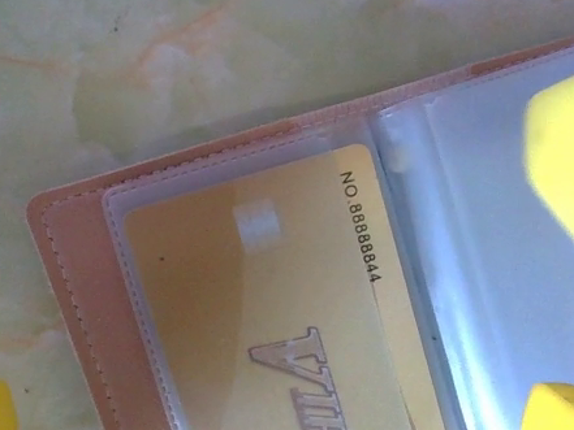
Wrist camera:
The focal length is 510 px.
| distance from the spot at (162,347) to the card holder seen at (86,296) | 2.0 centimeters |
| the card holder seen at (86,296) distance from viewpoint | 10.7 centimeters |
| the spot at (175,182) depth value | 10.9 centimeters |
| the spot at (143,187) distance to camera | 10.9 centimeters |
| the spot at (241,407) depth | 10.9 centimeters |
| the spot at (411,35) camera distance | 12.2 centimeters |
